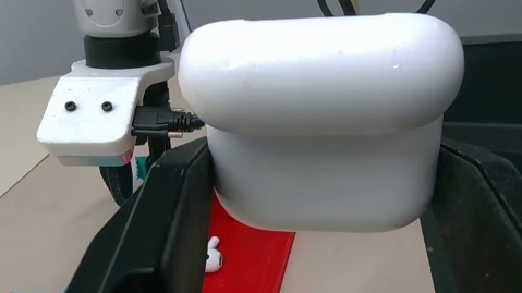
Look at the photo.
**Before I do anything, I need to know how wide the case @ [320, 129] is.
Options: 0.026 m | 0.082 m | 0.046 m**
0.046 m

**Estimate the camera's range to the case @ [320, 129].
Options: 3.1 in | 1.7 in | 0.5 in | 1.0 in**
3.1 in

